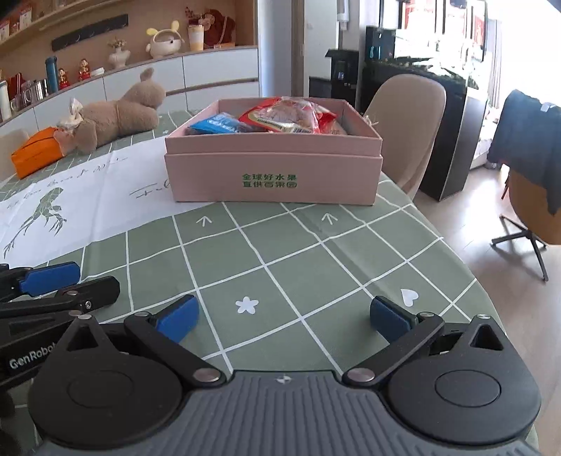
Prompt: Is the gap between the camera and the blue packet @ (219, 123) smaller than 15 in? Write 1 for yes and 0 for no.
Response: 1

Prompt: what depth is the pink box @ (274, 175) at
Use inches. Roughly is fine.
Response: 9 in.

Prompt: Tell me the distance from the viewpoint to the beige chair @ (406, 122). Use inches. Roughly is fine.
Response: 32 in.

Prompt: How much distance separates the camera from the spot at (350, 51)? Use inches. Roughly is fine.
Response: 69 in.

Prompt: Find the distance between the spot at (353, 343) and the camera. Use inches. Roughly is fine.
Response: 5 in.

Prompt: how far the pink box @ (274, 175) from the blue packet @ (219, 123)
Use inches. Roughly is fine.
Response: 4 in.

Prompt: What's the distance between the beige chair @ (406, 122) and the spot at (130, 110)? Use inches. Roughly is fine.
Response: 34 in.

